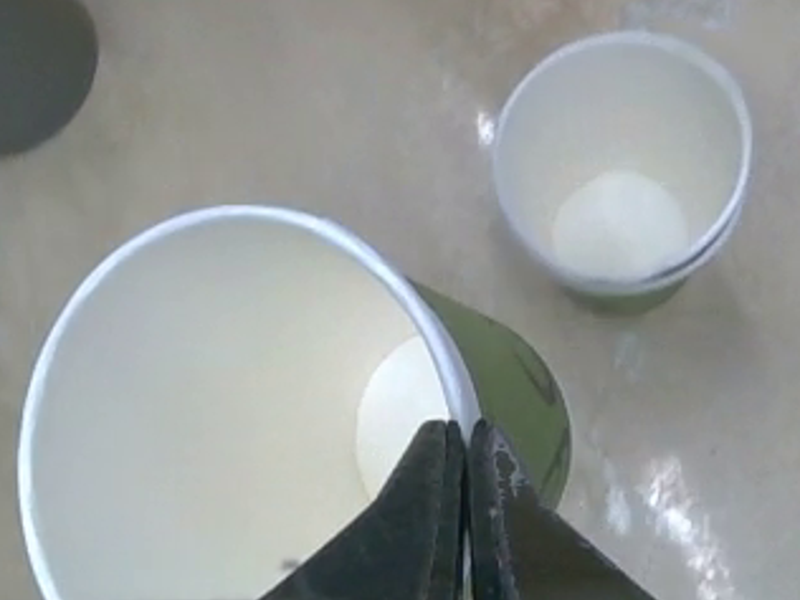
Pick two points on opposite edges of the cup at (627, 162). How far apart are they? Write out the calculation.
Physical size ≈ 9.0 cm
Opposite edges: (534, 70), (717, 252)
Size in pixels = √((717 - 534)² + (252 - 70)²) = 258 px
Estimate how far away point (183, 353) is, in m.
0.197
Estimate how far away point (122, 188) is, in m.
0.502
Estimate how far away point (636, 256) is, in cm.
44.3
